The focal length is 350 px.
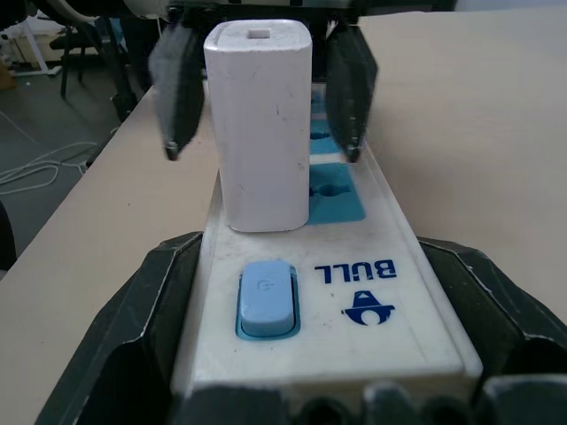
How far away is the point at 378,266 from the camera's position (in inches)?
3.09

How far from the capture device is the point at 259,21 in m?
0.091

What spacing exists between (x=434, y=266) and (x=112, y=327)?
0.229 ft

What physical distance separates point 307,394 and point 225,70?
0.214ft

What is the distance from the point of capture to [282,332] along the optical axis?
0.067 m

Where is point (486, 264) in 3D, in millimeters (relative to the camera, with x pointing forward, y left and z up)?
(72, -43, -11)

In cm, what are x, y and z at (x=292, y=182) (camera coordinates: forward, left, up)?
(8.3, -0.3, 0.7)

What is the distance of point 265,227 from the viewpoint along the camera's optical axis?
0.090 m

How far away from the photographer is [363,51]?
0.117 metres

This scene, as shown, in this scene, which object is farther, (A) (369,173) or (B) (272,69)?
(A) (369,173)

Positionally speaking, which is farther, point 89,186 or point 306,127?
point 89,186

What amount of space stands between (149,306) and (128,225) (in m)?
0.121

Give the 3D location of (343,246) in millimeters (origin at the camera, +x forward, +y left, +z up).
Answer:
(85, -16, -8)

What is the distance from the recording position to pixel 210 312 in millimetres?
71

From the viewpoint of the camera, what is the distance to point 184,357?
65 mm

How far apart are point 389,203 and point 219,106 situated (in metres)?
0.054

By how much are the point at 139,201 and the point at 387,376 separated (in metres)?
0.164

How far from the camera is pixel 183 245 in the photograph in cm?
8.6

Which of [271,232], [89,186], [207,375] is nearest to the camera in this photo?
[207,375]

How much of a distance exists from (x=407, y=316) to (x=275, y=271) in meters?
0.028

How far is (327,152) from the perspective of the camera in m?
0.119

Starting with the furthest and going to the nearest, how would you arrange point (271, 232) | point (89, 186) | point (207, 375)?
point (89, 186)
point (271, 232)
point (207, 375)

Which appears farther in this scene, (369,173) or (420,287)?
(369,173)
